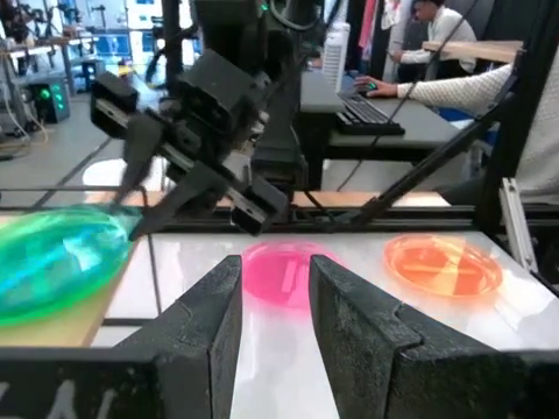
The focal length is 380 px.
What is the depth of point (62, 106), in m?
4.338
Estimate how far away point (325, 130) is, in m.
0.913
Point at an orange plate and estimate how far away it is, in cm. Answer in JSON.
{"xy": [434, 262], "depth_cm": 55.7}
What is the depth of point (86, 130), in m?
4.014
